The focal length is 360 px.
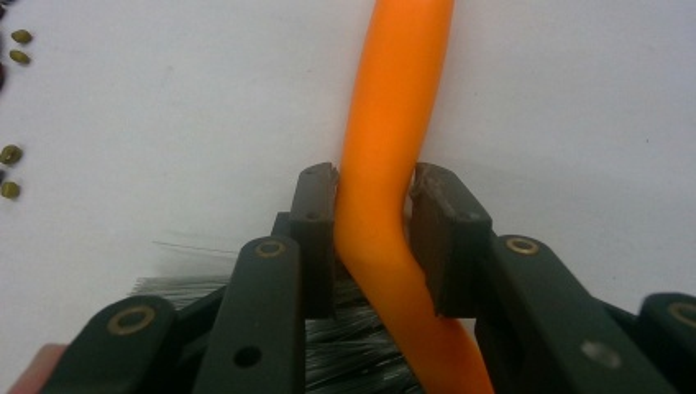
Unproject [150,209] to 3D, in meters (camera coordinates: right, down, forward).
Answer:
(-0.064, 0.004, 0.115)

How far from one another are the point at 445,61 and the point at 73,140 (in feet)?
0.430

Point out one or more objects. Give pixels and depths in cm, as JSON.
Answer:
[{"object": "orange brush handle", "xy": [389, 123], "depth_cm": 9.1}]

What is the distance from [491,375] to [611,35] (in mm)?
121

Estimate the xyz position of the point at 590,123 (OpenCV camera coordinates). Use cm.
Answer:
(7.8, -2.3, 11.4)

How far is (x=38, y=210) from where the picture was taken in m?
0.117

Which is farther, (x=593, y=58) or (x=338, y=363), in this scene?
(x=593, y=58)

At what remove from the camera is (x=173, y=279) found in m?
0.109

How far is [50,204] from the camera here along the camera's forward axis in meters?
0.117

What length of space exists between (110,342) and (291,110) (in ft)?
0.283

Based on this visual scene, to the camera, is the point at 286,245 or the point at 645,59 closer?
the point at 286,245

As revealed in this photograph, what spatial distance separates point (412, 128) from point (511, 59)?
0.185 feet

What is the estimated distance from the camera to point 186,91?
0.124 meters

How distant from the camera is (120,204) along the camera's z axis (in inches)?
4.56

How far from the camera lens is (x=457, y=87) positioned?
0.119m

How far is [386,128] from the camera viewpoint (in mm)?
90

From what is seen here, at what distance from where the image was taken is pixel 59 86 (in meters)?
0.127

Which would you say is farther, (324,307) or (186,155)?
(186,155)
